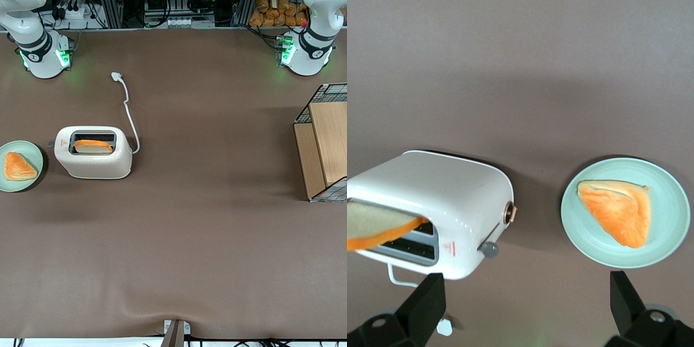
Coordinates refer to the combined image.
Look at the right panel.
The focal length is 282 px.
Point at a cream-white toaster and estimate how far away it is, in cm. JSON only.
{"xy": [428, 217], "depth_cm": 36.1}
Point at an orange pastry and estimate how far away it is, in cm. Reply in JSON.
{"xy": [621, 210], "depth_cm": 42.1}
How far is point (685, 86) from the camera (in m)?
0.38
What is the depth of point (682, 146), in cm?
41.3
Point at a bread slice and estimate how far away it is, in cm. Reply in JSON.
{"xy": [362, 226], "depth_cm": 33.4}
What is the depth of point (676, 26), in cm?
36.2
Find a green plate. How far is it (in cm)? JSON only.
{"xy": [676, 217], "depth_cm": 44.3}
